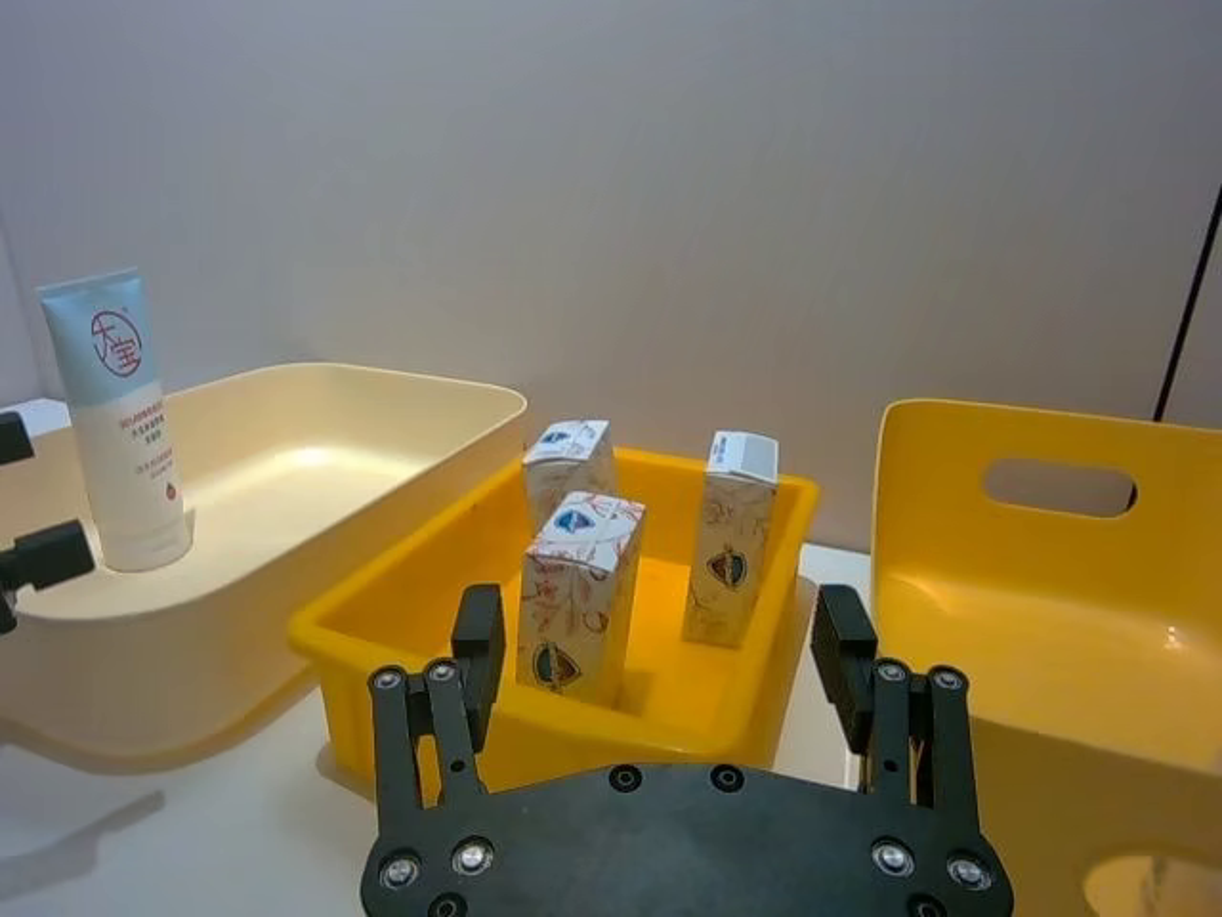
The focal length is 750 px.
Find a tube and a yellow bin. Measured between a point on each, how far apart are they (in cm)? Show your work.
Tube: pixel (96, 316), depth ~ 41.2 cm
Yellow bin: pixel (697, 702), depth ~ 36.0 cm
Gap in the image plane ~ 38.1 cm
Depth gap = 41.2 - 36.0 = 5.2 cm
Straight-line distance = sqrt(gap in the image plane**2 + depth gap**2) = sqrt(38.1**2 + 5.2**2) = 38.5 cm
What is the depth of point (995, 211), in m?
0.415
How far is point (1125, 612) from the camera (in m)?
0.429
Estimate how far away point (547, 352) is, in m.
0.555
